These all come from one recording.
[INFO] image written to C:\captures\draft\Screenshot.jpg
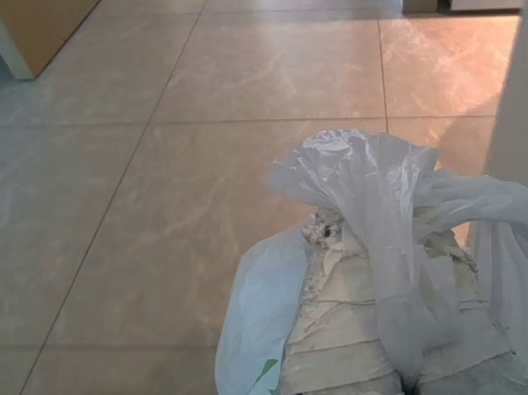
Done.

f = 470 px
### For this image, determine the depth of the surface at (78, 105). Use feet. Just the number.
4.7

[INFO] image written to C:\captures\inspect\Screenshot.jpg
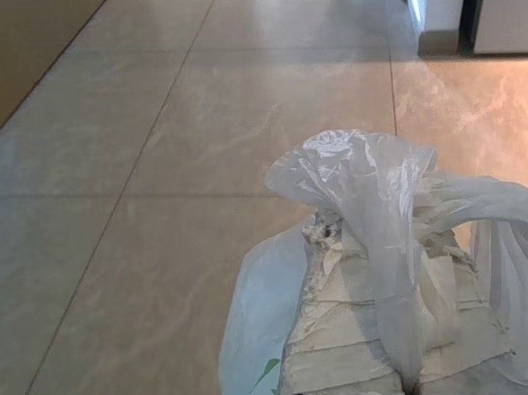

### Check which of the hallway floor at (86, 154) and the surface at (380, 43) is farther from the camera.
surface at (380, 43)

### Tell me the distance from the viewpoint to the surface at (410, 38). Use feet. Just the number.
4.8

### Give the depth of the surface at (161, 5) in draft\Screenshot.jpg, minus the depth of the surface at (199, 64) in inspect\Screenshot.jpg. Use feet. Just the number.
1.1

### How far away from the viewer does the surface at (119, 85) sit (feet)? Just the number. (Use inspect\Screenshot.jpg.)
4.8

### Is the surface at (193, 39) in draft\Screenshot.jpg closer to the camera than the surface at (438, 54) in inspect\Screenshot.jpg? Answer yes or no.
no

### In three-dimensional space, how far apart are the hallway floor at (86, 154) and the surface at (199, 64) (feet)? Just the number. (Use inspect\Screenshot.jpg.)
1.5

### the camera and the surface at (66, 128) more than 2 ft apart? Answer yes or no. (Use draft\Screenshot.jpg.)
yes

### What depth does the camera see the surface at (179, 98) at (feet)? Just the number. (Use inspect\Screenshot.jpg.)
4.5

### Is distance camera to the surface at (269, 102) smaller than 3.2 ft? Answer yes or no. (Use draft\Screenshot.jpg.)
no

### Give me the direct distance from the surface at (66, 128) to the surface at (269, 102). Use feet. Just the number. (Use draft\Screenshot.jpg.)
1.8

